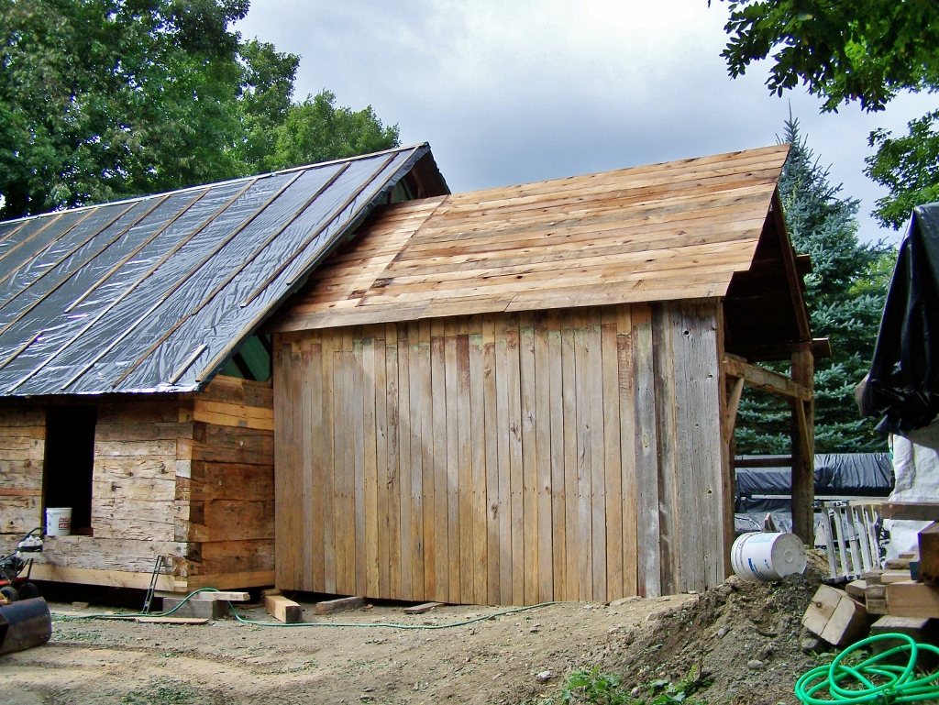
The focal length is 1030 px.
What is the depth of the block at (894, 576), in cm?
517.4
